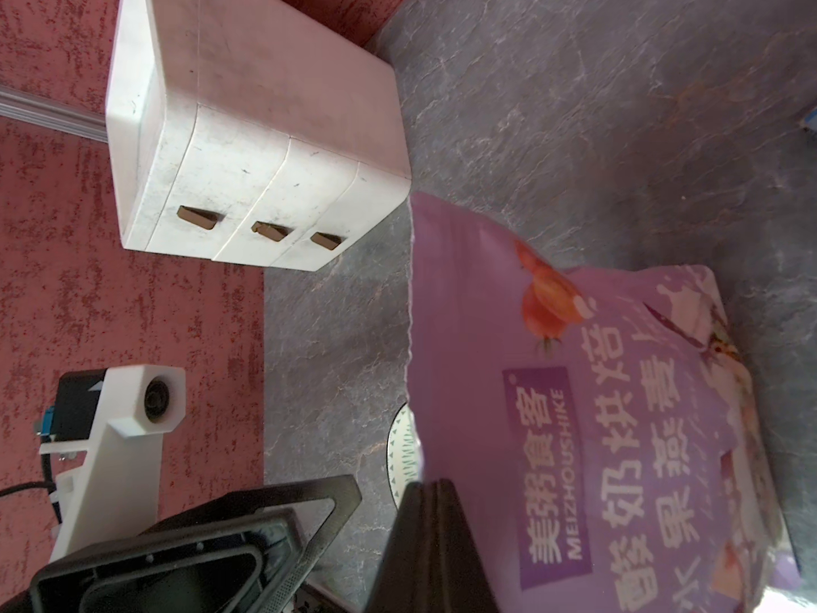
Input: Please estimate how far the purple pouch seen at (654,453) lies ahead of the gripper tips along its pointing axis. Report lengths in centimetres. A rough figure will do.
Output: 3 centimetres.
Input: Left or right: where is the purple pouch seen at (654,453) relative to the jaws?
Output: Right.
